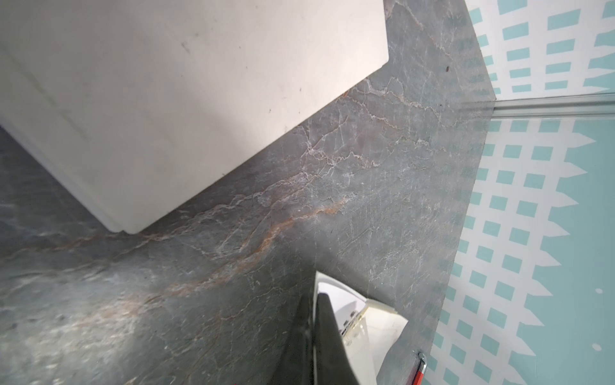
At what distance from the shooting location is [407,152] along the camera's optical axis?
254 mm

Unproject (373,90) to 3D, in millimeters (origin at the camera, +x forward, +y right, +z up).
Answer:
(192, 56, 81)

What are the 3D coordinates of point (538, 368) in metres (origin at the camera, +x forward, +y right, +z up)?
(0.433, 0.461, -0.343)

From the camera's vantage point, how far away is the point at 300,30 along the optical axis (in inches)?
5.12

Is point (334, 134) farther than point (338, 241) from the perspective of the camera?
No

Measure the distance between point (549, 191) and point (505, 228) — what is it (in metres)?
0.109

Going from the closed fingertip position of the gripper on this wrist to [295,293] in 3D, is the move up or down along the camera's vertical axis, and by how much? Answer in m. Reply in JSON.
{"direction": "down", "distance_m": 0.029}

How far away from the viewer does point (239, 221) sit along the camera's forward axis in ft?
0.425

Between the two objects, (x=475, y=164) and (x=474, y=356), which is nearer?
(x=475, y=164)

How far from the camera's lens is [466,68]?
329 millimetres

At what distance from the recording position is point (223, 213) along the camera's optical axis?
12.2cm

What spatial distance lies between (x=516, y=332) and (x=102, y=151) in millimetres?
720

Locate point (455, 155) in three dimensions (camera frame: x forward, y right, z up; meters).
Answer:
(0.368, 0.249, 0.051)

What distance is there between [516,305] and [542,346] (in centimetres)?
7.1

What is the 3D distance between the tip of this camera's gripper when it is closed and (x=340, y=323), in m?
0.138

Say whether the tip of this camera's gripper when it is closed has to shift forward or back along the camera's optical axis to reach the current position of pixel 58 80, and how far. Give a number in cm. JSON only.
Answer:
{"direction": "back", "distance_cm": 2.1}

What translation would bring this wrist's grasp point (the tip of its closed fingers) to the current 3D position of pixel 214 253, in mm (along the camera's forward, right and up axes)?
(28, -55, 15)

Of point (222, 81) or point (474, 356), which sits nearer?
point (222, 81)

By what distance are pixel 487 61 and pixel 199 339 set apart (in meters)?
0.593

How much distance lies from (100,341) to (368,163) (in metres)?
0.205

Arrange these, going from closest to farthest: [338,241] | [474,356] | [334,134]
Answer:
[334,134]
[338,241]
[474,356]

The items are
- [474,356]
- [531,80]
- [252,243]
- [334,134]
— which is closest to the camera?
[252,243]

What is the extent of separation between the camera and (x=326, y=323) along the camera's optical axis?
2.94 inches

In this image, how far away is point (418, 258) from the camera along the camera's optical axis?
1.108ft

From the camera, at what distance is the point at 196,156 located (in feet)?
0.348

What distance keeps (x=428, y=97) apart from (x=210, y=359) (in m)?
0.316

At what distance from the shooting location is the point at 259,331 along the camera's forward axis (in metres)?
0.156
